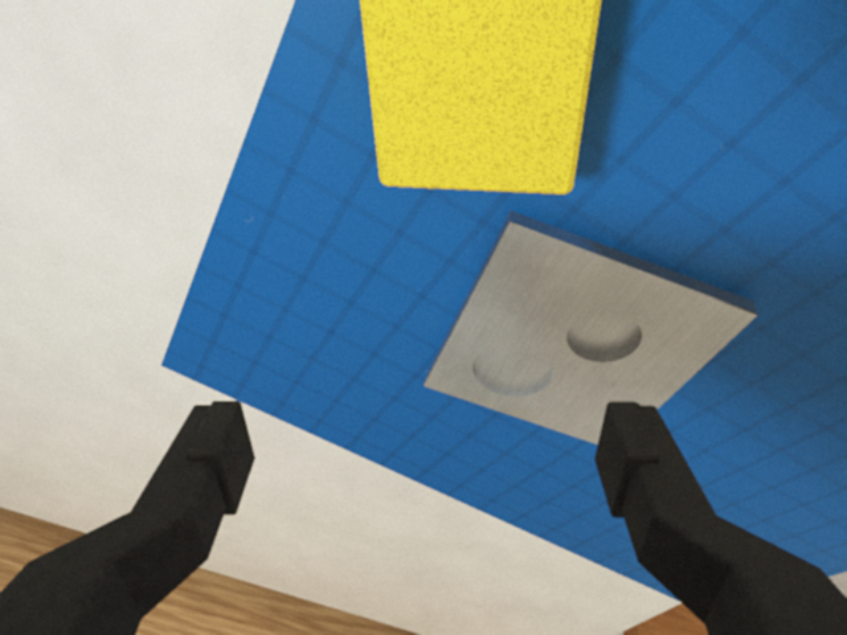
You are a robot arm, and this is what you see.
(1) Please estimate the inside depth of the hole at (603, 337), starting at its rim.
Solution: Roughly 6 mm
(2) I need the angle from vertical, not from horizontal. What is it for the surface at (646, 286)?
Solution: Roughly 90°
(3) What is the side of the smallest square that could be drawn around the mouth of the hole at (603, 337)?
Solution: Roughly 36 mm
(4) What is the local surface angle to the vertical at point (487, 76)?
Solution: Roughly 90°
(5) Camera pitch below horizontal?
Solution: Roughly 46°
